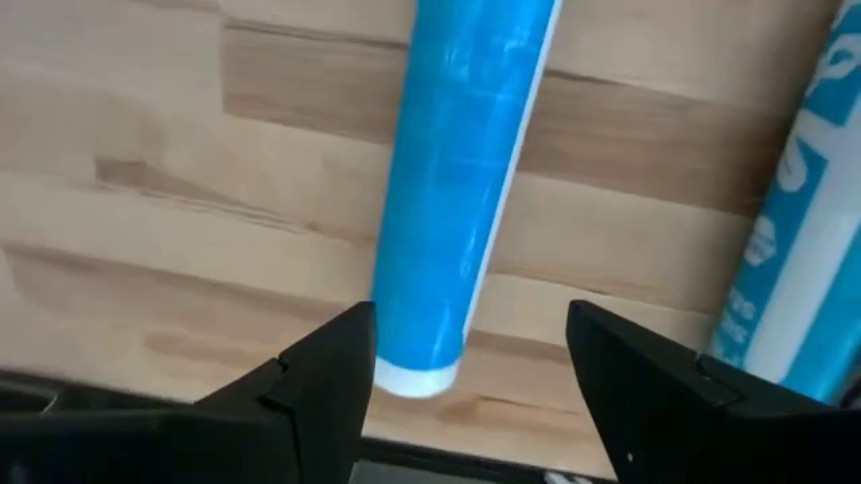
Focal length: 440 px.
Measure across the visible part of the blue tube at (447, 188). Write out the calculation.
Real span ≈ 4.3 cm
Edge pixels: (390, 173), (503, 204)
Span in the image = √((503 − 390)² + (204 − 173)²) = 117 px
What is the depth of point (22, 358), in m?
0.259
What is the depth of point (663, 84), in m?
0.172
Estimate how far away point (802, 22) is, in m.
0.159
